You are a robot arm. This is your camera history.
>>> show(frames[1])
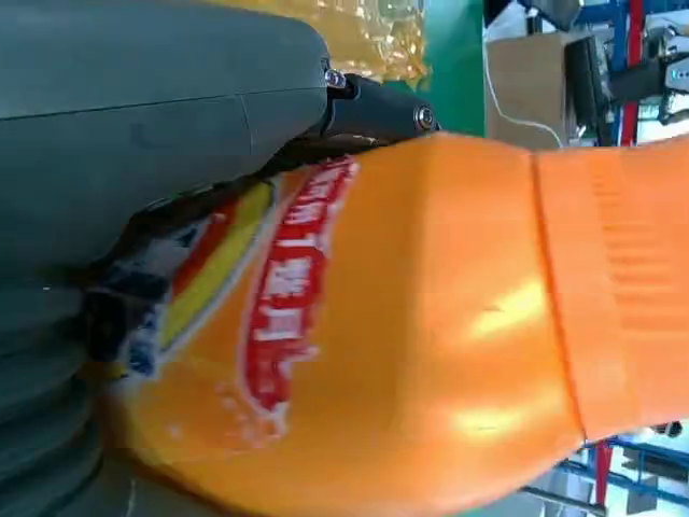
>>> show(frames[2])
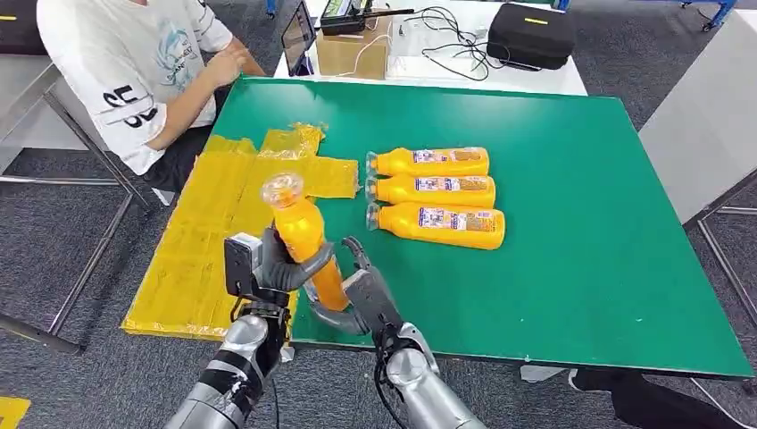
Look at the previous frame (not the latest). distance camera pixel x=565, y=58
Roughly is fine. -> 698 millimetres
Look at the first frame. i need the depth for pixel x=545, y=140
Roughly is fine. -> 710 millimetres
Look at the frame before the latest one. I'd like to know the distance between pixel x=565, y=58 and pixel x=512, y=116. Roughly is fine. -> 120 millimetres
